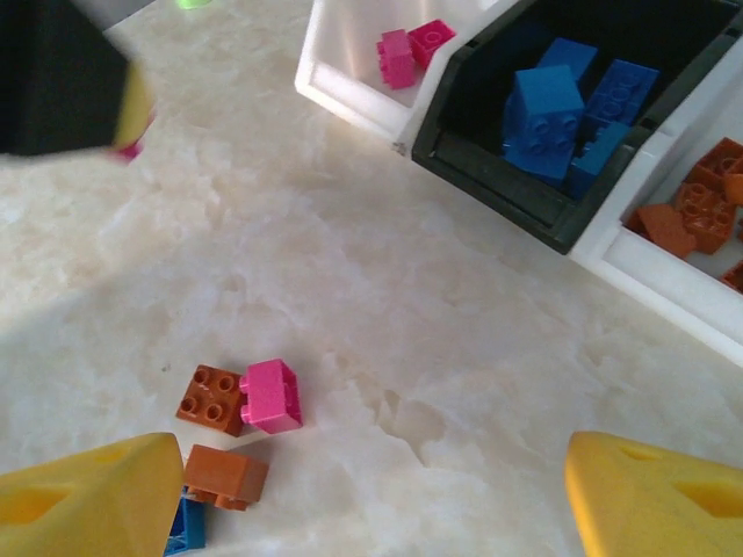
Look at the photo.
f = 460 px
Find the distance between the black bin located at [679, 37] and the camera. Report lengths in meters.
Looks like 0.294 meters.
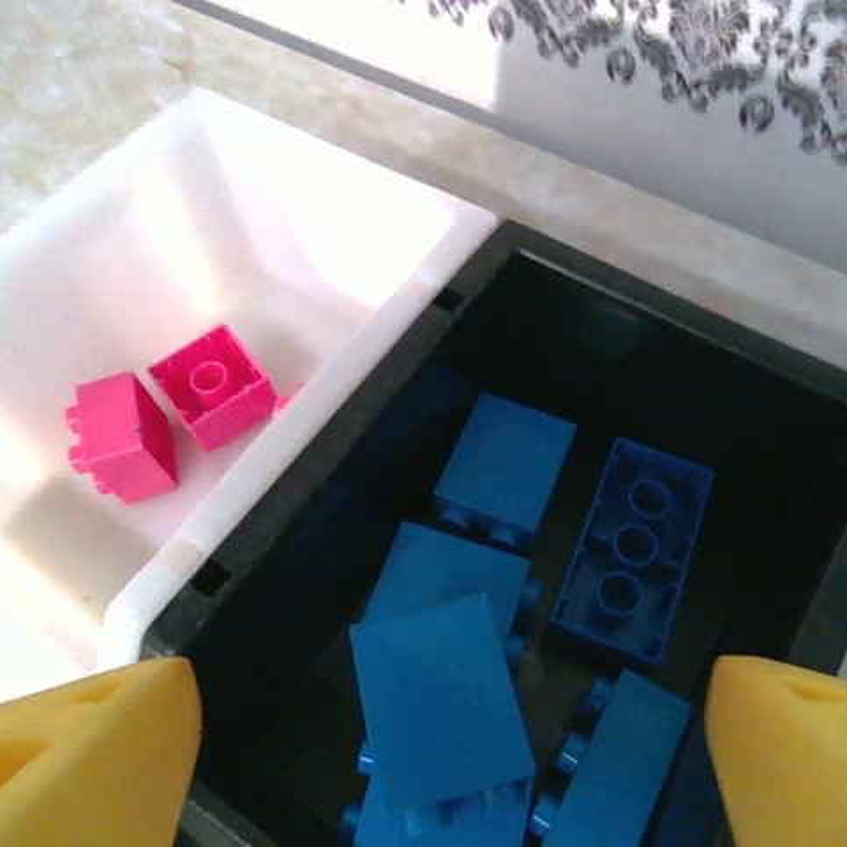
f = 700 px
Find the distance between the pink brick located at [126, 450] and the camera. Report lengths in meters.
Looks like 0.215 meters.
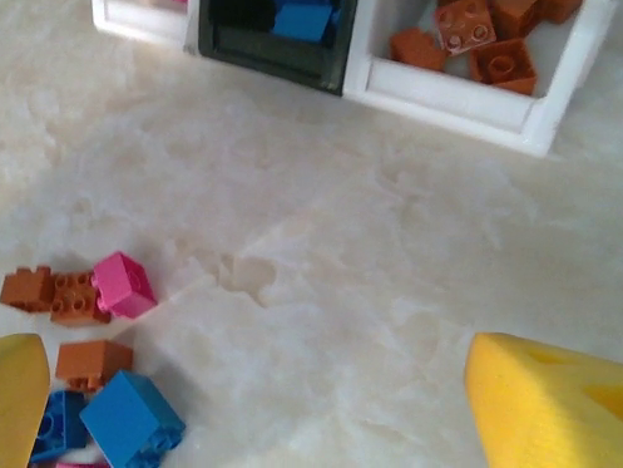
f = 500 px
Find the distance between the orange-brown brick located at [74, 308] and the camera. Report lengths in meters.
Looks like 0.305 meters.
